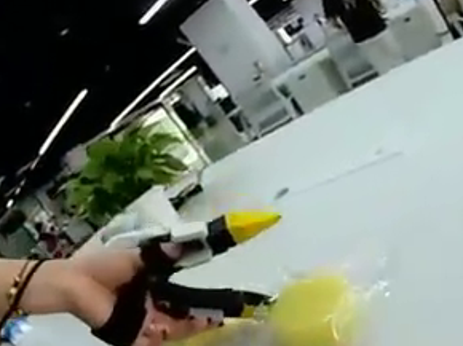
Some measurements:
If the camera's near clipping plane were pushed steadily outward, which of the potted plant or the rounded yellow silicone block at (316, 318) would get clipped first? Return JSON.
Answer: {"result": "the rounded yellow silicone block"}
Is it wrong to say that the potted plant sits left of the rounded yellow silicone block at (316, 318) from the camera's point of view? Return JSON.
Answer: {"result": "no"}
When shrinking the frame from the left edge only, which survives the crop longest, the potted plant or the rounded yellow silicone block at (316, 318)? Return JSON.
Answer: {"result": "the rounded yellow silicone block"}
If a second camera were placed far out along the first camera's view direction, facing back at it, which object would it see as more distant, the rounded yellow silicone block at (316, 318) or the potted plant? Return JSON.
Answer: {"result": "the rounded yellow silicone block"}
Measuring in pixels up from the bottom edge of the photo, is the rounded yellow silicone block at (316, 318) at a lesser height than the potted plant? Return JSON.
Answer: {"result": "yes"}
